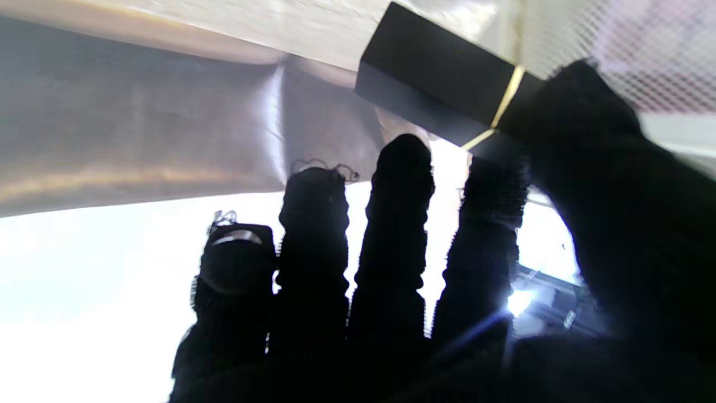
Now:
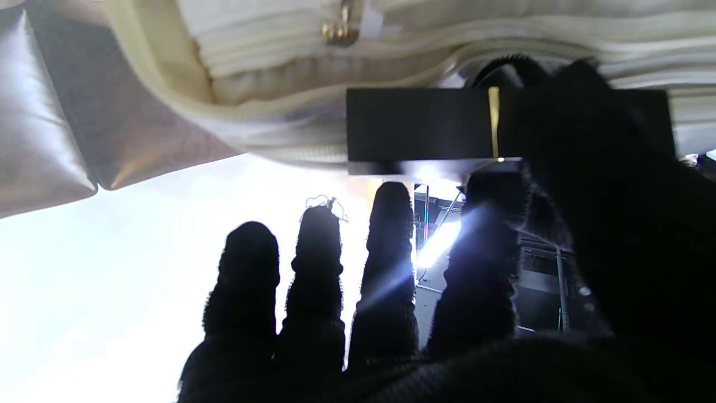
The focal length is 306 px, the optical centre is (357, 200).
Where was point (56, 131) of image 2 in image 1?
[278, 146]
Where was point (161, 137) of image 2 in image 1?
[330, 160]
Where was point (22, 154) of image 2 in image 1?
[259, 157]
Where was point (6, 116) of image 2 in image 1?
[259, 132]
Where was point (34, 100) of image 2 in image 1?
[273, 124]
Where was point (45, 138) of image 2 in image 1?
[272, 149]
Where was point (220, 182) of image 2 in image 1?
[355, 202]
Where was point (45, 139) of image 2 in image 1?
[272, 150]
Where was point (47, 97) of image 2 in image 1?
[279, 123]
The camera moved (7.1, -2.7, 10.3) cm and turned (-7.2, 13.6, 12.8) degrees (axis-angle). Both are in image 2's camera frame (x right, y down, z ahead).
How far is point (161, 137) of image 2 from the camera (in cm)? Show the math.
Match in image 1: (330, 160)
Lens distortion: small
Without the rotation = (330, 160) rotated by (7.2, -13.6, -12.8) degrees = (239, 133)
Parallax in x = 239 - 161 = 78 px
Pixels from centre = 239 - 357 = -118 px
Depth = (focal length × move right - pixels from centre × move ahead) / parallax = (306 × 7.1 - (-118) × 10.3) / 78 = (2172.6 - (-1215.4)) / 78 = 3388 / 78 = 43.4 cm
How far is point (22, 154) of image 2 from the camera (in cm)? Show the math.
Match in image 1: (259, 157)
Lens distortion: too large to triangulate
Depth ≈ 30.5 cm
